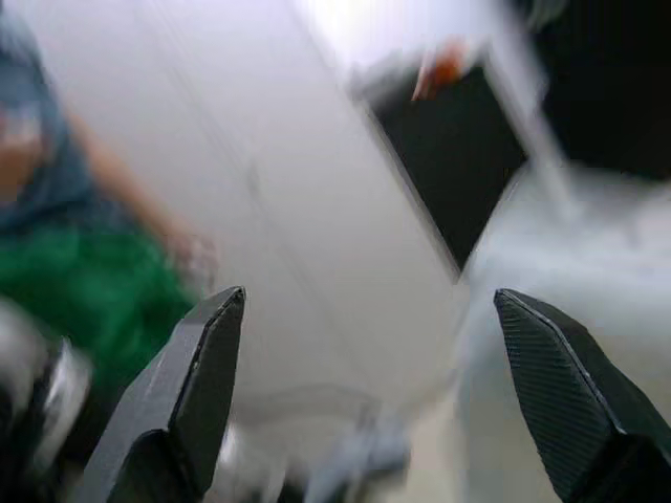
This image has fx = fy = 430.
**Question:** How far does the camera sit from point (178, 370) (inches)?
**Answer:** 2.7

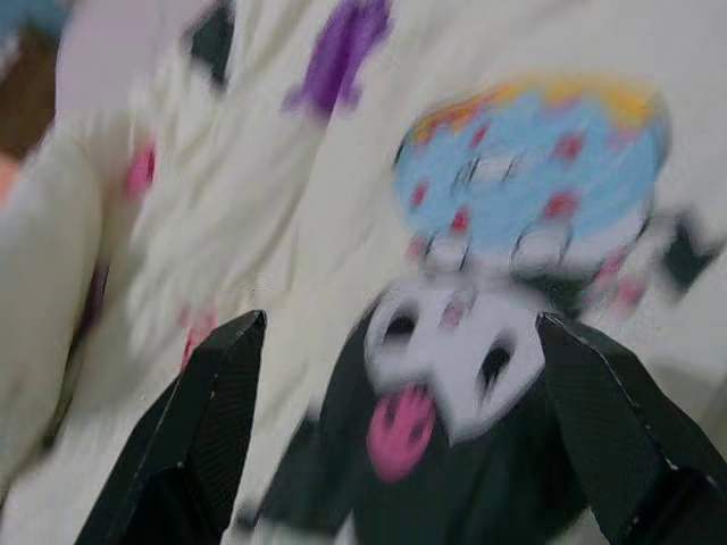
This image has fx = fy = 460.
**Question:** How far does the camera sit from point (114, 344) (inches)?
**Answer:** 15.9

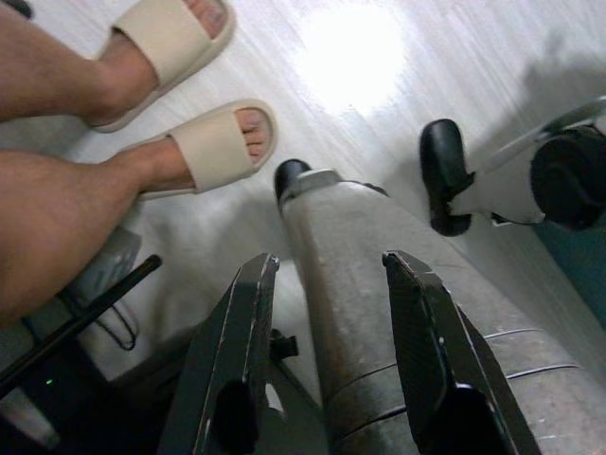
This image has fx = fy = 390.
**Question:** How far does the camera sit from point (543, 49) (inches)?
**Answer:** 24.6

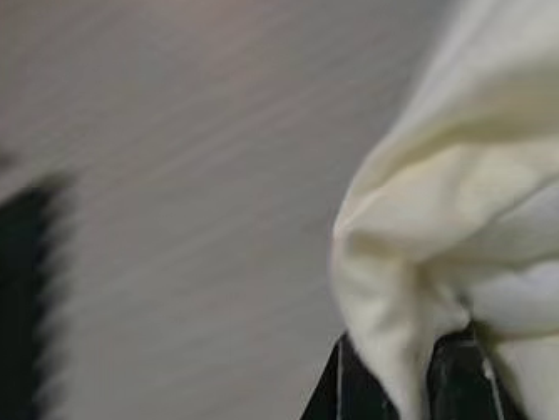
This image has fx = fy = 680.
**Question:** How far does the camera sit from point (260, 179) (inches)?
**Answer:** 32.6

